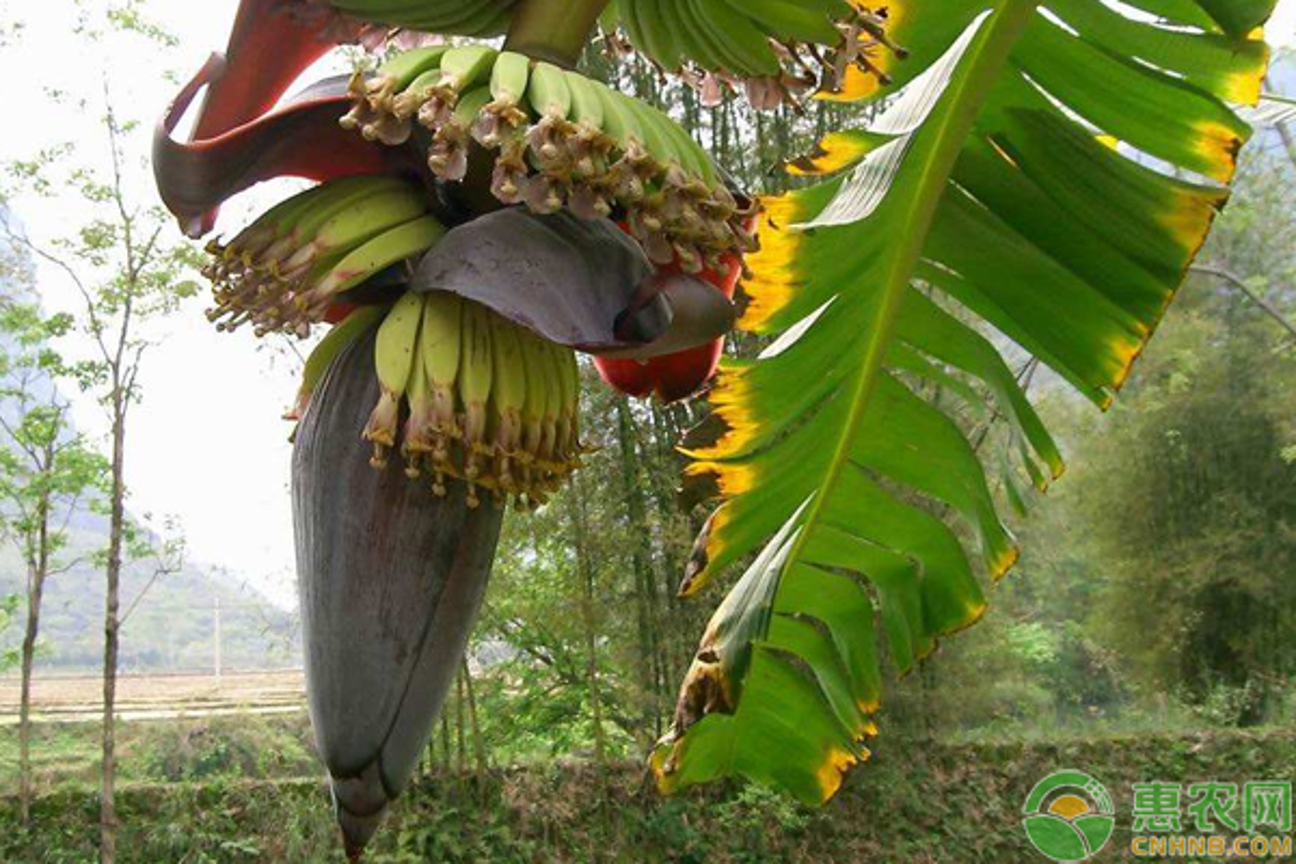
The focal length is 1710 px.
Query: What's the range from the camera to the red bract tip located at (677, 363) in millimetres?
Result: Roughly 890 millimetres.
